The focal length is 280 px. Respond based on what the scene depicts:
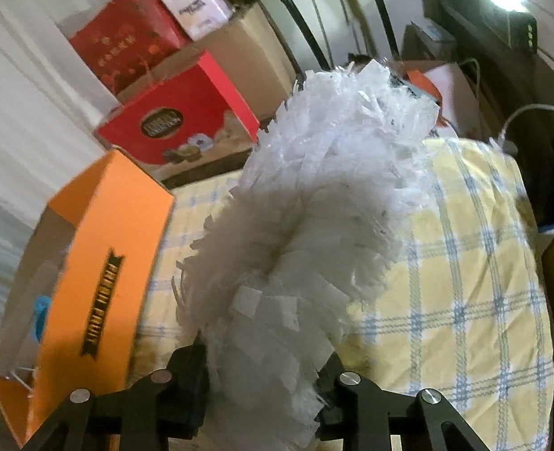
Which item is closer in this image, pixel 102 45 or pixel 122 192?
pixel 122 192

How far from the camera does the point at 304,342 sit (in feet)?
0.248

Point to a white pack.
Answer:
(196, 3)

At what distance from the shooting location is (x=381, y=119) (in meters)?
0.091

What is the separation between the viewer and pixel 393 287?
16.2cm

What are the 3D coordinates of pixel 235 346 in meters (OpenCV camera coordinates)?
(-0.012, 0.037, 0.078)

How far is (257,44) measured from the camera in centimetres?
49.1

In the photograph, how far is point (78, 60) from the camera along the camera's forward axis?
44.1cm

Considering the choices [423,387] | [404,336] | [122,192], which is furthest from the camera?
[122,192]

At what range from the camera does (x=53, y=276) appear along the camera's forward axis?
326 millimetres

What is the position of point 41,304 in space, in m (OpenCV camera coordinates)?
(-0.291, 0.090, 0.239)

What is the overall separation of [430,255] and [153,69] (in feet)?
2.061

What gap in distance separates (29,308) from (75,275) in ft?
0.816

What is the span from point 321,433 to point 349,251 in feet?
0.178

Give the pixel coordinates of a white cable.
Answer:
(537, 106)

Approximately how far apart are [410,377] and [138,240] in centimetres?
25.2

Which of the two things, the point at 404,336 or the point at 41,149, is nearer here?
the point at 404,336

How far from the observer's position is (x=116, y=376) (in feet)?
0.613

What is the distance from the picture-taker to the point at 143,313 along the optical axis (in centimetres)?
23.5
